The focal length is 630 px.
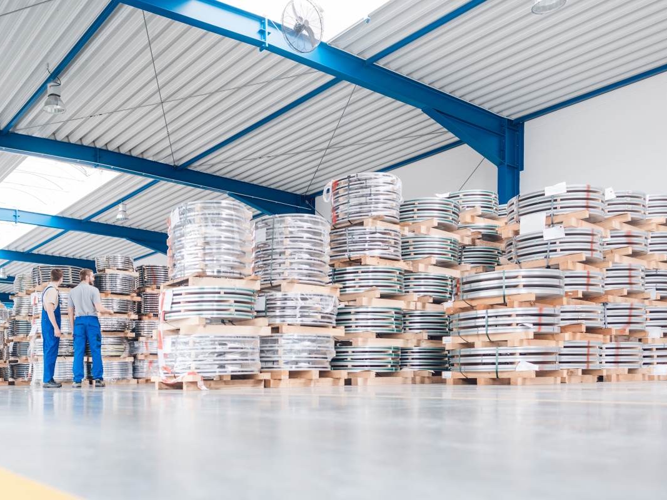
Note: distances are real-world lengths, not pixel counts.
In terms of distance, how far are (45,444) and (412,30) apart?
389 inches

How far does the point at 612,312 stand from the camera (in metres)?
7.31

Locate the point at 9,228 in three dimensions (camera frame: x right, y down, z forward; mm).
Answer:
(-11927, -793, 23370)

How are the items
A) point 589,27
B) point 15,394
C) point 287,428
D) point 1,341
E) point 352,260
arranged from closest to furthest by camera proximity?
point 287,428 → point 15,394 → point 352,260 → point 589,27 → point 1,341

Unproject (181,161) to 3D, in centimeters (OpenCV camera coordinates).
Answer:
(-390, -227, 1631)

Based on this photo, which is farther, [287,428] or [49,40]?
[49,40]

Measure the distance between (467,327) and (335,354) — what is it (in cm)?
154

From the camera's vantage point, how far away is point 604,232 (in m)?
7.36

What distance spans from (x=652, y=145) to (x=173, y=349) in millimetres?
8796

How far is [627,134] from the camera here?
11.1 metres

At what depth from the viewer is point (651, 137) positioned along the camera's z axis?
10.8 m

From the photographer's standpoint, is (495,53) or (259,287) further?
(495,53)

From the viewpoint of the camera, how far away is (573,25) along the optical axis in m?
10.1

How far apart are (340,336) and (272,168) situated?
10275 millimetres

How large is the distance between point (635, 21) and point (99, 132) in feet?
36.0

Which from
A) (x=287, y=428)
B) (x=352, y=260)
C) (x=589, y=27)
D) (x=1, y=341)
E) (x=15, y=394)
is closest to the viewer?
(x=287, y=428)

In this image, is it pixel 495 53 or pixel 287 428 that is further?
pixel 495 53

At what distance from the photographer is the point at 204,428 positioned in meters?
2.00

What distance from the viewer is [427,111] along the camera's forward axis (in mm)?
12072

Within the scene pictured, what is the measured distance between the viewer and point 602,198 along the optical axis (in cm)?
751

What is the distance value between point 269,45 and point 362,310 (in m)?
4.50

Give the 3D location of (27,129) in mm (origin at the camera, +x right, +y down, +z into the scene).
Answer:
(-6552, -2593, 13624)

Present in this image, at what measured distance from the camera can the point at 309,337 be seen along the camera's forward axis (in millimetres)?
6825
